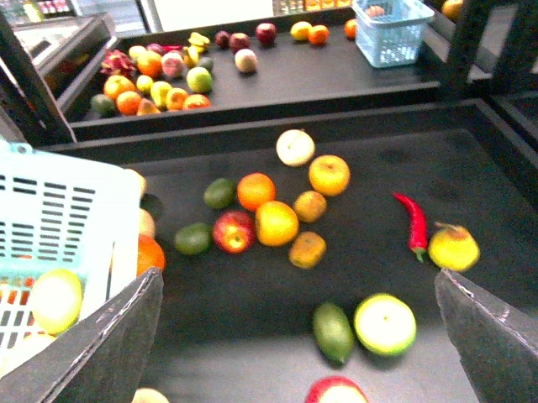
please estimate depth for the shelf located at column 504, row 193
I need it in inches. About 27.1 in
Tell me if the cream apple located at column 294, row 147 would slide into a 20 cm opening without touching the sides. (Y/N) Y
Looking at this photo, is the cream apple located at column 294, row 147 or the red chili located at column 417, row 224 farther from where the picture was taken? The cream apple
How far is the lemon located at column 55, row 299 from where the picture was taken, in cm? About 41.9 cm
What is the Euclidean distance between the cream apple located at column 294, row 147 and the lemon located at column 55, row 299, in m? About 0.553 m
